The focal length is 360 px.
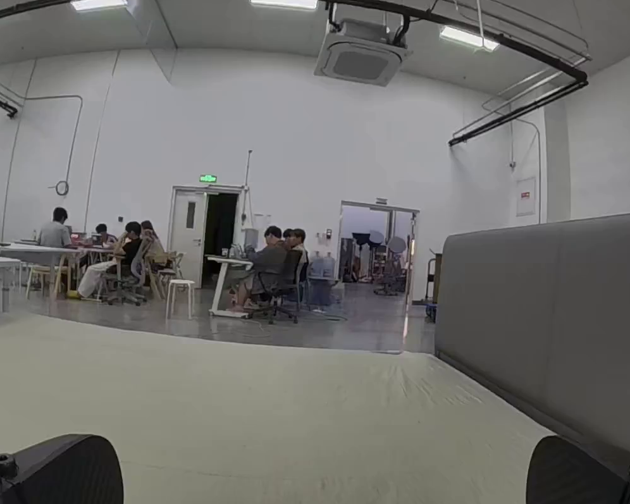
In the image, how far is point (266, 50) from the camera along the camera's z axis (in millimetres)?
7153

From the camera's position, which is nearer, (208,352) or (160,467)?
(160,467)

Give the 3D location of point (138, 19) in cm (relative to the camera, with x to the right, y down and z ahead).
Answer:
(-299.4, -393.5, 480.5)

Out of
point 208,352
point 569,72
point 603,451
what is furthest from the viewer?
point 569,72

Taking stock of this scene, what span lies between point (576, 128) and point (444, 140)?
10.407 feet

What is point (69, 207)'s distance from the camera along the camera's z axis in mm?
6625

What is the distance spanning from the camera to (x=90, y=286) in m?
4.217

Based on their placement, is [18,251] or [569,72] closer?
[18,251]

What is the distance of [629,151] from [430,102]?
450.1 cm

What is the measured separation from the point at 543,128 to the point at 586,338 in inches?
315.34

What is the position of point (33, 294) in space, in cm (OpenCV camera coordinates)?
(-417.9, 59.0, 425.3)

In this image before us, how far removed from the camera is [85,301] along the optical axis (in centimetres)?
439.3

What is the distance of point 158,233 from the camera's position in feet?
22.738

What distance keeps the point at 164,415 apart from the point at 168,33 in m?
7.912

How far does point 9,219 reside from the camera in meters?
6.362

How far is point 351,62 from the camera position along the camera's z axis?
4068 millimetres

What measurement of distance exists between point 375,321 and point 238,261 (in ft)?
7.444

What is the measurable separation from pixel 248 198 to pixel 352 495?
6979 millimetres

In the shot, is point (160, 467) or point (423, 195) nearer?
point (160, 467)

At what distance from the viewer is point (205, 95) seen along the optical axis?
707.5 centimetres

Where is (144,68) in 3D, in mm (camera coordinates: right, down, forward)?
(-3840, -4142, 6872)

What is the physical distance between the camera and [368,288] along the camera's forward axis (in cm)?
766.1

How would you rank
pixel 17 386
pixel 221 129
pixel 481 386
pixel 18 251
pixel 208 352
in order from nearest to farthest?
pixel 17 386 < pixel 481 386 < pixel 208 352 < pixel 18 251 < pixel 221 129
